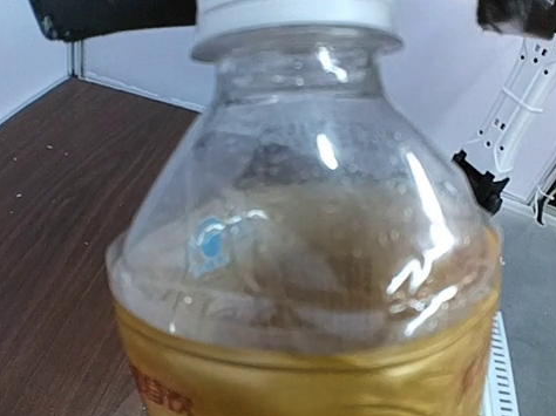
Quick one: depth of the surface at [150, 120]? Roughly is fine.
65 cm.
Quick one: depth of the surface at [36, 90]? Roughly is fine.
65 cm.
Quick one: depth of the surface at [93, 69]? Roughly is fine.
76 cm.
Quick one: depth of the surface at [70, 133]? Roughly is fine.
58 cm.
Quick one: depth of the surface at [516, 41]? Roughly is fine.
54 cm.
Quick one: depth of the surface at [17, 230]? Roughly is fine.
41 cm.
